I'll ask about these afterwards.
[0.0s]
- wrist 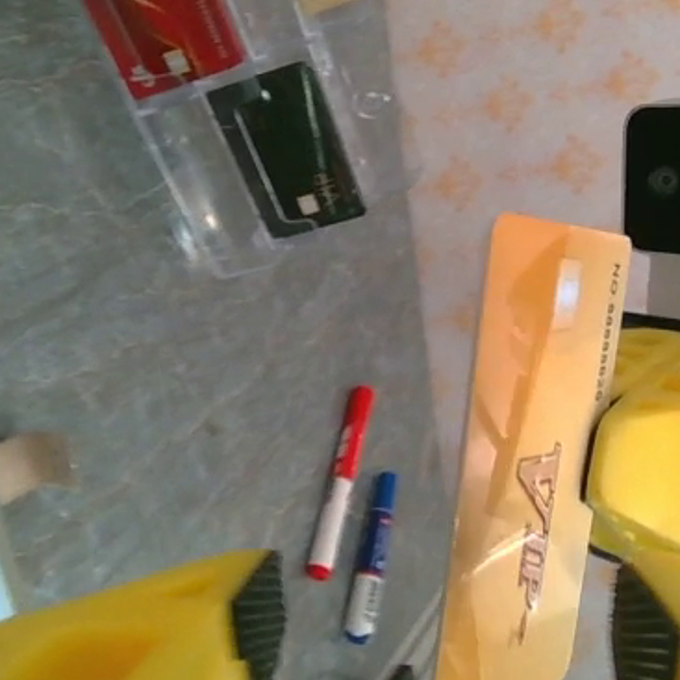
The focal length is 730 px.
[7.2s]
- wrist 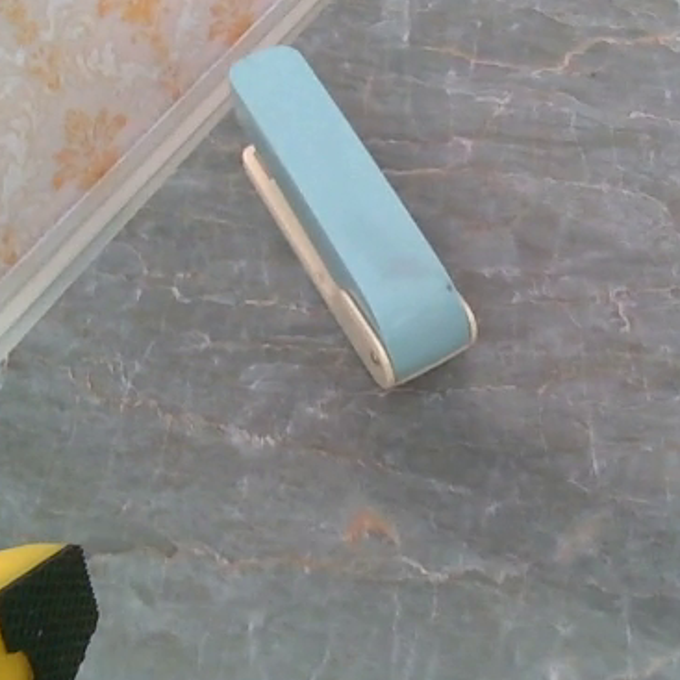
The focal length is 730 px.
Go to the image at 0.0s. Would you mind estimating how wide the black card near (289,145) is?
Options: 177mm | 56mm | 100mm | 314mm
56mm
